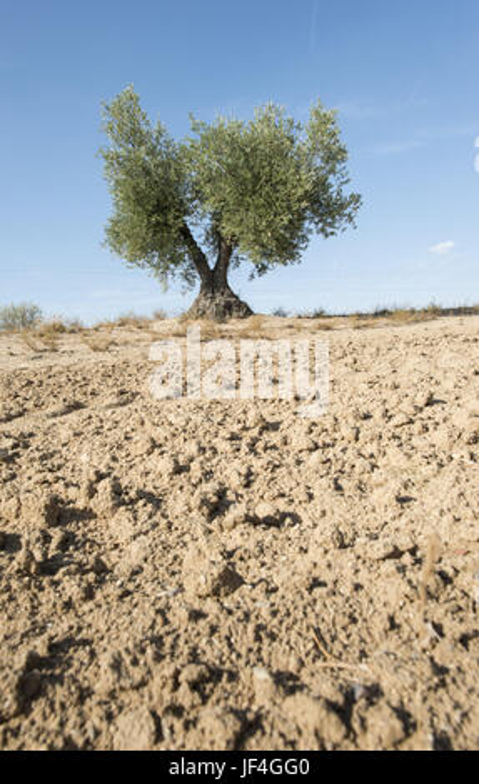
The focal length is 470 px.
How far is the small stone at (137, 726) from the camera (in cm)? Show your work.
Endpoints: (113, 734), (157, 734)
Actual size ~ 14.7 cm
Size in the image = 157 - 113 = 44 px
Distance = focal length * actual size / size in the image = 470 * 14.7 / 44 = 157.0 cm
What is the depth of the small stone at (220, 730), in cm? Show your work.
Endpoints: (198, 728), (242, 728)
Actual size ~ 14.4 cm
Size in the image = 242 - 198 = 44 px
Distance = focal length * actual size / size in the image = 470 * 14.4 / 44 = 153.8 cm
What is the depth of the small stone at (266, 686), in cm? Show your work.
Endpoints: (259, 667), (267, 703)
Actual size ~ 13.4 cm
Size in the image = sqrt((267 - 259)**2 + (703 - 667)**2) = 37 px
Distance = focal length * actual size / size in the image = 470 * 13.4 / 37 = 170.2 cm
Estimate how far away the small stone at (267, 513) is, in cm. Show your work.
Endpoints: (254, 512), (276, 512)
Actual size ~ 12.5 cm
Size in the image = 276 - 254 = 22 px
Distance = focal length * actual size / size in the image = 470 * 12.5 / 22 = 267.0 cm
